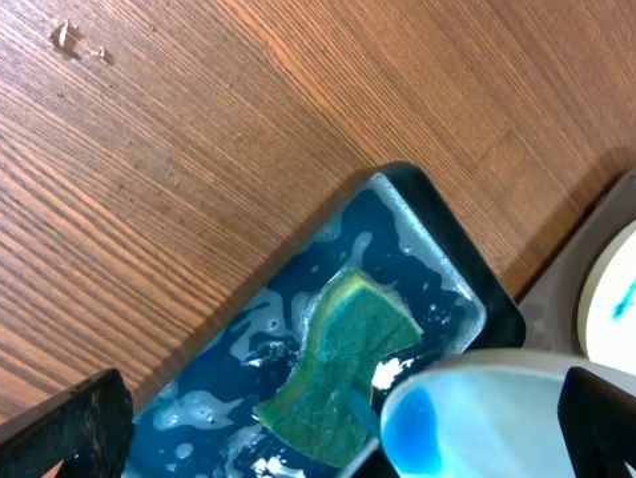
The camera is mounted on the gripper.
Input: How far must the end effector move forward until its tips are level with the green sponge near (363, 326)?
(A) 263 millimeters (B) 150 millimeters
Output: (B) 150 millimeters
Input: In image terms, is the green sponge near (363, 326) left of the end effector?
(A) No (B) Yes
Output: (A) No
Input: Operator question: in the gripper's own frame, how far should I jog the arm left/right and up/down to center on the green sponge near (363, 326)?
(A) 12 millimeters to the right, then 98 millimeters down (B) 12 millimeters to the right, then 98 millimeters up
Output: (A) 12 millimeters to the right, then 98 millimeters down
